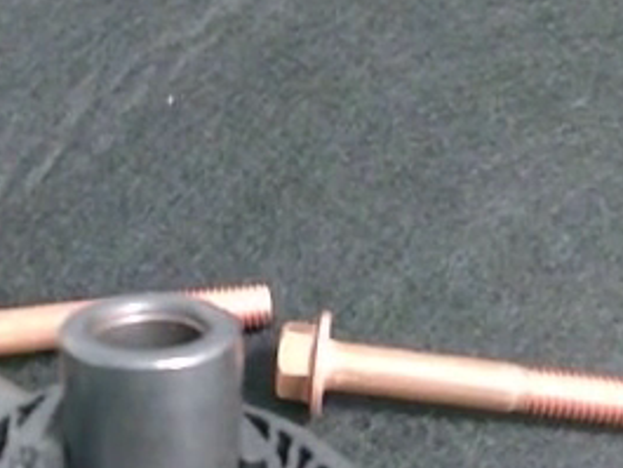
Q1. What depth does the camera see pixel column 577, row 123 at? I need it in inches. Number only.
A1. 10.1

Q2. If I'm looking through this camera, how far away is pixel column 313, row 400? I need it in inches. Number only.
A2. 8.4

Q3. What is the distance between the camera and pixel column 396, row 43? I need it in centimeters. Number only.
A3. 27.2

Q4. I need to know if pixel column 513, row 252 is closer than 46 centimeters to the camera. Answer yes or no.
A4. yes

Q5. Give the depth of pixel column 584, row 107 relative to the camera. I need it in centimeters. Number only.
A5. 25.9

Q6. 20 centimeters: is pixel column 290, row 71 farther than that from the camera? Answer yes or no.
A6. yes

